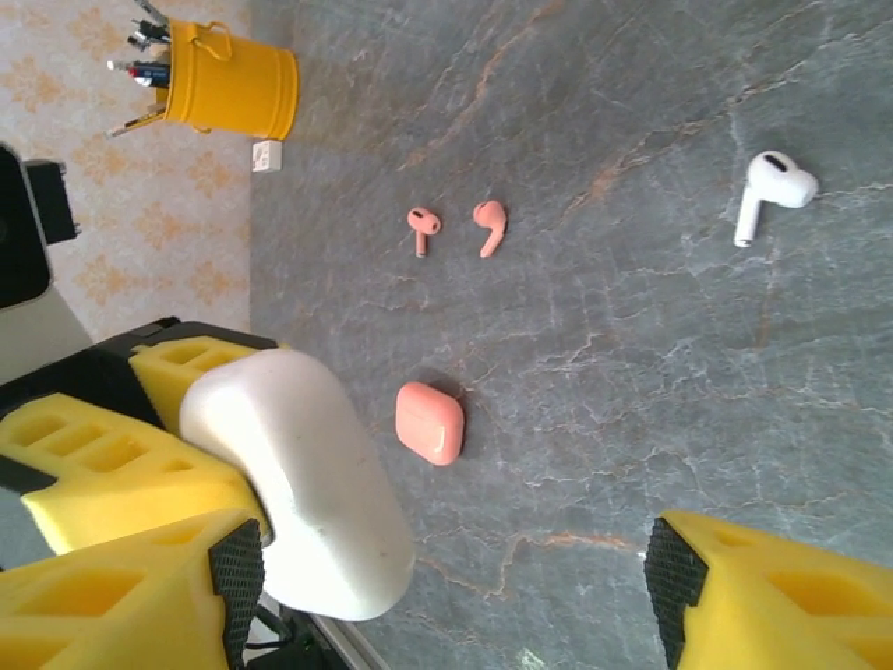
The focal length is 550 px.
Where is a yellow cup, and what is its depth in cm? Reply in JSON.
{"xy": [230, 84], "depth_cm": 50.6}
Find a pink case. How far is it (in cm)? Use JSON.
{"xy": [430, 422], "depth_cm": 33.9}
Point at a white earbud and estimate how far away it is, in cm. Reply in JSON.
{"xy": [770, 189], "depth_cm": 18.3}
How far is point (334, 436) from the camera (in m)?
0.103
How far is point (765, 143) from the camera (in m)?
0.196
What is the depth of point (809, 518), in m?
0.188
